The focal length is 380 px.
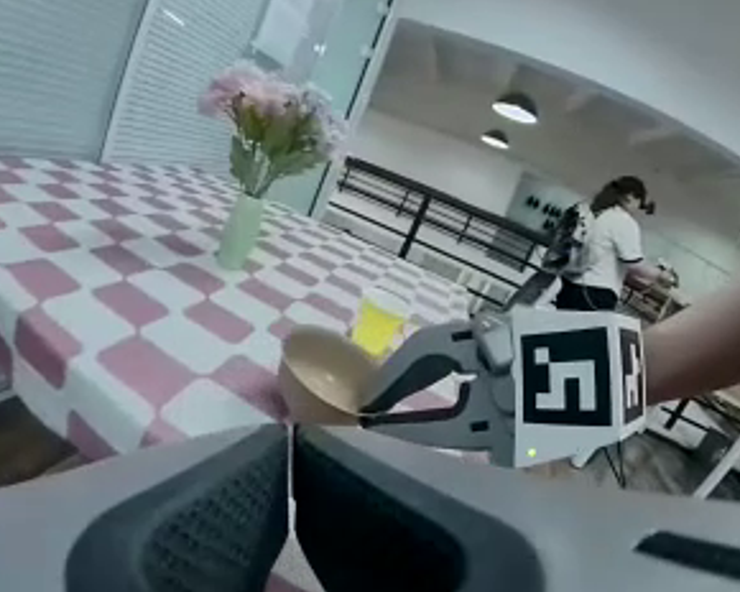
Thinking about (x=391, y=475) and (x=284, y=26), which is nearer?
(x=391, y=475)

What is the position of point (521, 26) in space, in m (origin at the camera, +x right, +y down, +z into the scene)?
(1.194, -1.898, 2.375)

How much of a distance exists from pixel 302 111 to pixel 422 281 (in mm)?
648

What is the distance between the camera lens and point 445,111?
14.360 feet

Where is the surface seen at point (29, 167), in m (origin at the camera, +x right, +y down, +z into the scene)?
(-0.729, -0.260, 0.596)

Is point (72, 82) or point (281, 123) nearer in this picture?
point (281, 123)

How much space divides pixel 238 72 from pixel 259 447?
494mm

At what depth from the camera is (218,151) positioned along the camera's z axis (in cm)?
138.0

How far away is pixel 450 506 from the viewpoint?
0.073 metres

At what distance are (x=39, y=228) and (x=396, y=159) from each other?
4801 mm

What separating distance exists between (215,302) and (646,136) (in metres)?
4.892

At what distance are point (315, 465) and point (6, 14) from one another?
980mm

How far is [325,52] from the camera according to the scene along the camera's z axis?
1.846 metres

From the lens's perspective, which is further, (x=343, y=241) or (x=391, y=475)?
(x=343, y=241)

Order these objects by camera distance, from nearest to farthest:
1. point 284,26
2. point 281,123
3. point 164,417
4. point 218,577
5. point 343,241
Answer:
point 218,577
point 164,417
point 281,123
point 343,241
point 284,26

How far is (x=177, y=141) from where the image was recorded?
3.692ft

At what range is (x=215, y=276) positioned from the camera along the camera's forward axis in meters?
0.566

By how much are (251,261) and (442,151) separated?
14.922 feet

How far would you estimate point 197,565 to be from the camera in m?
0.070

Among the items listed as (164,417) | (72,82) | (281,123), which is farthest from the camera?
(72,82)

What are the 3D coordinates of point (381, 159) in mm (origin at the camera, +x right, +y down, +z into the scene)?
(187, -1783, 4868)

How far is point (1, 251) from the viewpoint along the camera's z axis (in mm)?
338

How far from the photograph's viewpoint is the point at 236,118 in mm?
494
